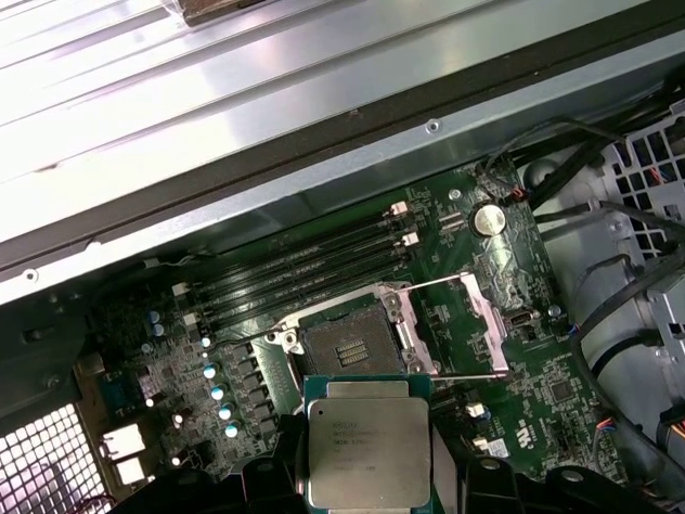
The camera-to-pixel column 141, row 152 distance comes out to 303 millimeters.
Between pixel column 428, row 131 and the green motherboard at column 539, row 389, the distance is 219 millimeters.
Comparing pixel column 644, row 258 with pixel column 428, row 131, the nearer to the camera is pixel column 428, row 131.
